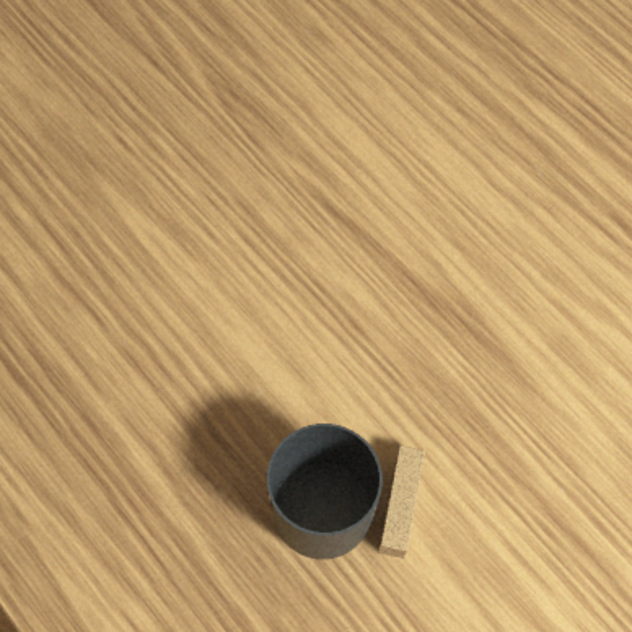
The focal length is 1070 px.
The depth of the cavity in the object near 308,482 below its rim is 9.8cm.
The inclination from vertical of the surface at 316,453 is 2 degrees.
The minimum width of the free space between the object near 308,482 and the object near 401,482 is 1.1cm.
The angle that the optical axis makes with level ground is 66 degrees.
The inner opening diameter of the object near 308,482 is 8.9cm.
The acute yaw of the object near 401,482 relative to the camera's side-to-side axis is 78 degrees.
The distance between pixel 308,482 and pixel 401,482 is 8.5cm.
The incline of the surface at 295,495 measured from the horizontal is 0 degrees.
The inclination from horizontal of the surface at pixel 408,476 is 0 degrees.
